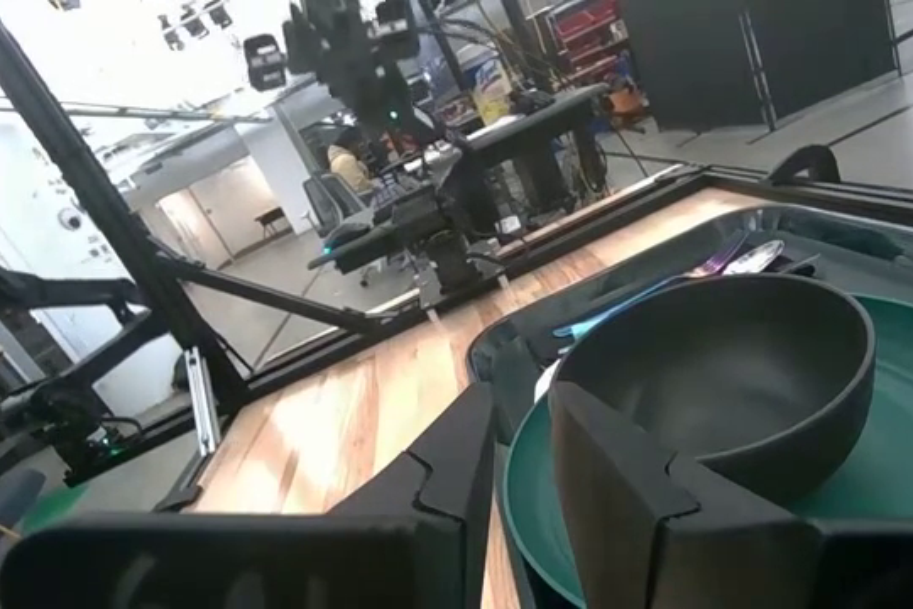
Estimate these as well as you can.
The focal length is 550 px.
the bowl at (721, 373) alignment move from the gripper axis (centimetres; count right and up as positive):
14, -9
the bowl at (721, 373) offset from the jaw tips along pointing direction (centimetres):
20
